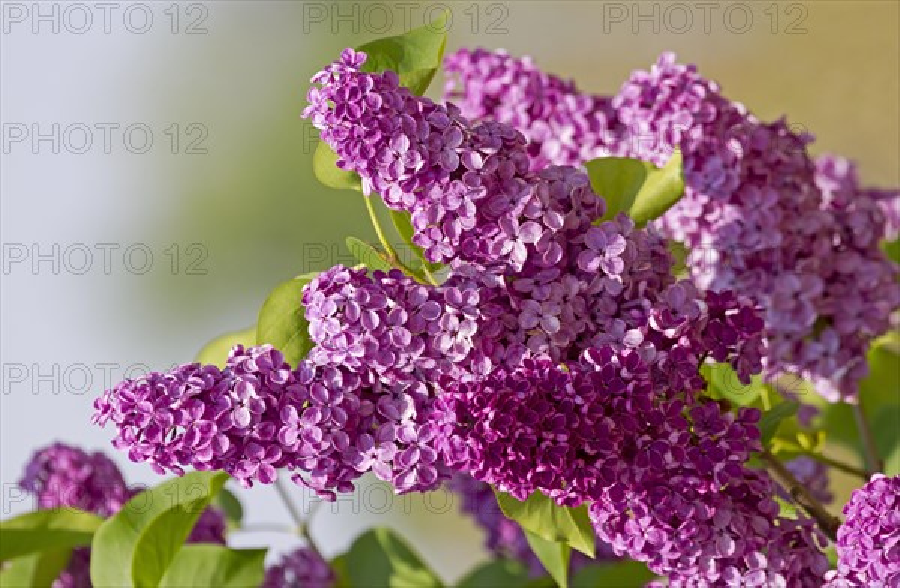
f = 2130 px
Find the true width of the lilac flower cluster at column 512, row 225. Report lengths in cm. 9.2 cm
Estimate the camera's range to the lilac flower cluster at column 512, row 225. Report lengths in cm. 73.4 cm
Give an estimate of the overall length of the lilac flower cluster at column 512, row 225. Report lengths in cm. 18.0 cm
